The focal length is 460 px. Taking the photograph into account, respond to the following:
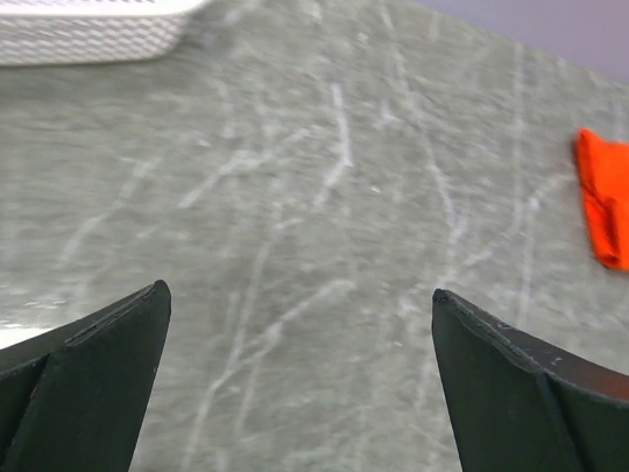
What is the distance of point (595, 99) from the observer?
0.714 metres

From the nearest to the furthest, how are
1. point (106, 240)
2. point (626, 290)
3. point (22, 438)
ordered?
1. point (22, 438)
2. point (106, 240)
3. point (626, 290)

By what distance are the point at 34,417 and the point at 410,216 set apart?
0.431 m

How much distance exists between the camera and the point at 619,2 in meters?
0.622

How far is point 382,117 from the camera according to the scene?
51.3 centimetres

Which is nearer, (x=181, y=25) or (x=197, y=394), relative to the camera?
(x=197, y=394)

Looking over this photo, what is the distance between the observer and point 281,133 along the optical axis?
451 mm

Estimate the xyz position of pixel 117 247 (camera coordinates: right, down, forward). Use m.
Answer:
(-0.153, 0.009, 0.353)

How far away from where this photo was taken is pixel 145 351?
0.128 m

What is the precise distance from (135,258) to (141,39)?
180mm

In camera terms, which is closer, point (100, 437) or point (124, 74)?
point (100, 437)

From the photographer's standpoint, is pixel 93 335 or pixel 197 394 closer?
pixel 93 335

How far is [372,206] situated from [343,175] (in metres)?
0.043

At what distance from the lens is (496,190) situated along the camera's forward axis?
548 mm

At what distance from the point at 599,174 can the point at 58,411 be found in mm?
676

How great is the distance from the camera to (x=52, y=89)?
0.375m

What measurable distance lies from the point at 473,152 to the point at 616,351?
0.968 feet

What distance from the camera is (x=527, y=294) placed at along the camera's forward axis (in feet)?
1.671

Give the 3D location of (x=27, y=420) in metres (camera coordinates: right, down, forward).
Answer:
(-0.049, 0.032, 0.078)

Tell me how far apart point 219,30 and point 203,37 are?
21 mm

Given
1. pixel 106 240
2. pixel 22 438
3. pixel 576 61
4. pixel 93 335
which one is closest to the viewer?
pixel 22 438

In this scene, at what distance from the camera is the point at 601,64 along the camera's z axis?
0.734 meters

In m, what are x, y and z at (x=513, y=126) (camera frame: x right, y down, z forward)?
(0.264, -0.145, 0.603)
